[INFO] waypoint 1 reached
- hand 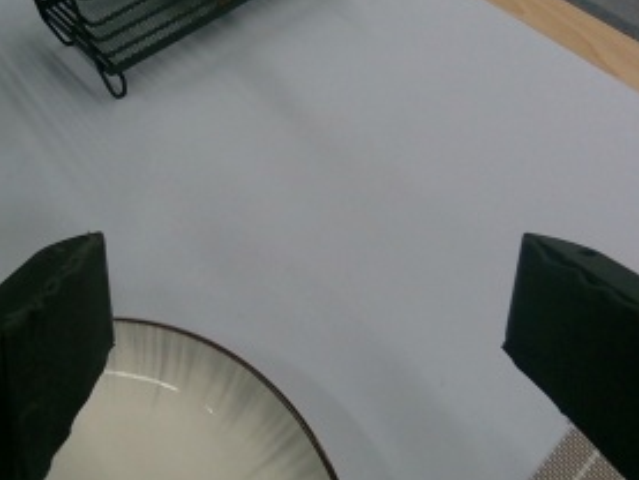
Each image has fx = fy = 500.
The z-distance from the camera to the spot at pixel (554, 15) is 16 inches.
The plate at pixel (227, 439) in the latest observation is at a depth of 8 inches.
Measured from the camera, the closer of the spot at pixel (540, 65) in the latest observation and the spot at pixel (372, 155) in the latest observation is the spot at pixel (372, 155) in the latest observation.
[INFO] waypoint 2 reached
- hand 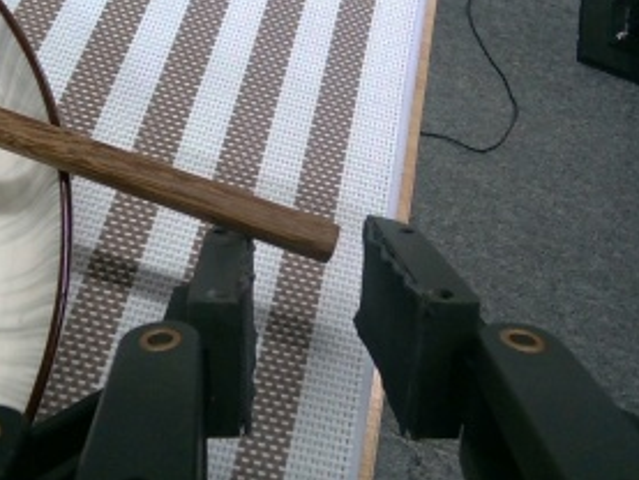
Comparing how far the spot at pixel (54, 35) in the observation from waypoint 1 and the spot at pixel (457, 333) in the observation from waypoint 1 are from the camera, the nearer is the spot at pixel (457, 333) in the observation from waypoint 1.
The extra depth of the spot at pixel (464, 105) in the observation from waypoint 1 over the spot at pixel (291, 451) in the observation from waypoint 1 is 6 inches.
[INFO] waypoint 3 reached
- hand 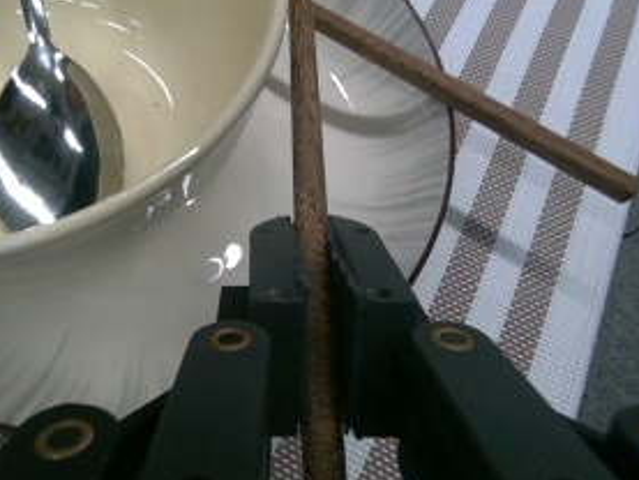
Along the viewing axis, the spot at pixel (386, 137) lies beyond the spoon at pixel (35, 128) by 2 inches.
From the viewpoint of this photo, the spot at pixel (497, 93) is 8 inches away.
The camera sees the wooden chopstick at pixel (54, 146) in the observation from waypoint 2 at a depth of 3 inches.
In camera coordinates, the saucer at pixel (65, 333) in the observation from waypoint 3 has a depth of 5 inches.
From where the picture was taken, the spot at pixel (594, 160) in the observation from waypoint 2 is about 41 inches away.
